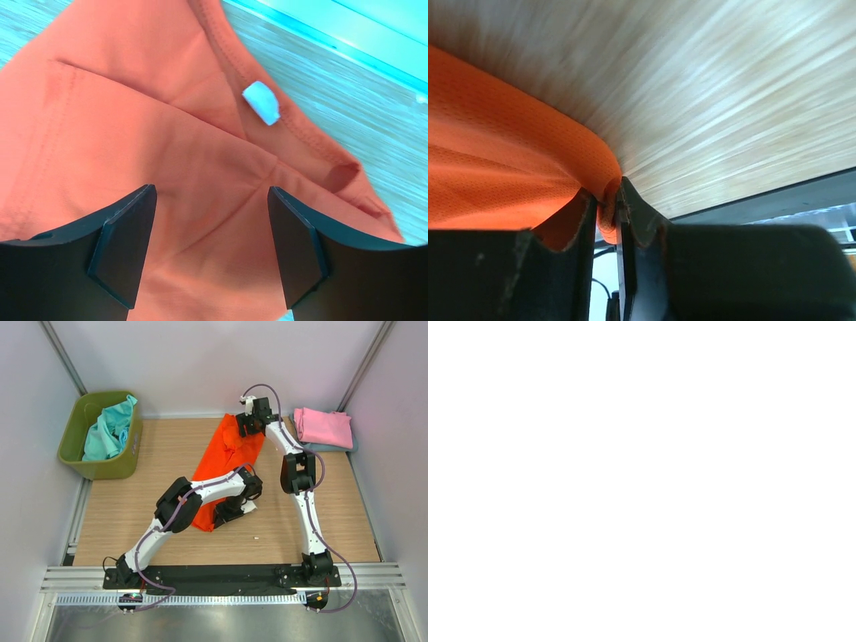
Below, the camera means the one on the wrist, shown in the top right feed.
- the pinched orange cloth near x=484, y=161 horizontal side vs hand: left
